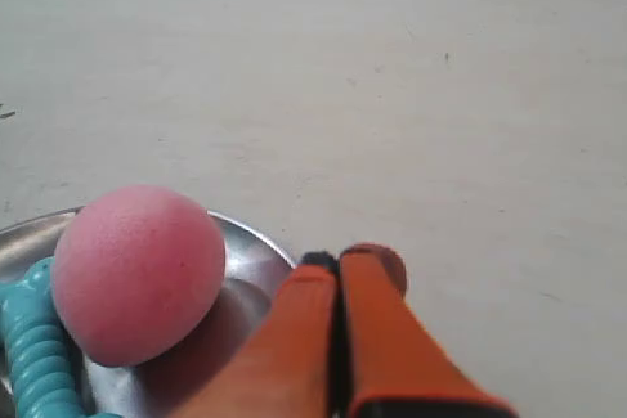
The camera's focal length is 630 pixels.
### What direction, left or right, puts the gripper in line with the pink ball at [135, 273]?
left

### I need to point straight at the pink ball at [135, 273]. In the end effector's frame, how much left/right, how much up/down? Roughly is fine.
left: 86 millimeters and down: 81 millimeters

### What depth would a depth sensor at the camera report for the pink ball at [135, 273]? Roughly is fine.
around 272 millimeters

